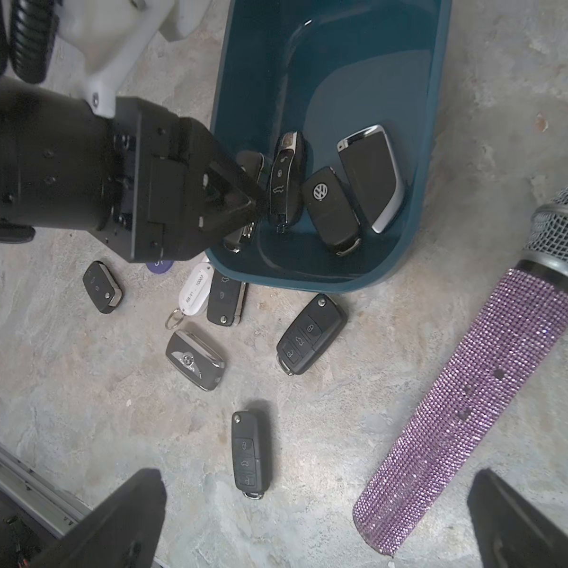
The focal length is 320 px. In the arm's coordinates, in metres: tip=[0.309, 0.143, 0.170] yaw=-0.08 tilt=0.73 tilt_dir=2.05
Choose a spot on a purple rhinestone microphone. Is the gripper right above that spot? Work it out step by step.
Purple rhinestone microphone: pixel (487, 368)
Spot straight below the gripper: (407, 400)
Offset right in the picture ≈ 0.052 m
Offset up in the picture ≈ 0.026 m
Picture right, in the arm's axes = (cos(yaw), sin(yaw)) = (cos(-0.08), sin(-0.08)) = (0.997, -0.080)
Picture up, in the arm's axes = (-sin(yaw), cos(yaw)) = (0.080, 0.997)
Move = offset right × picture right + offset up × picture up = 0.052 × (0.997, -0.080) + 0.026 × (0.080, 0.997) = (0.054, 0.022) m
Target = tip + move = (0.309, 0.143) + (0.054, 0.022) = (0.363, 0.165) m
Distance to move = √(0.054² + 0.022²) = 0.058 m
Lined up (within 0.02 m)? 0.058 ≥ 0.02, so no
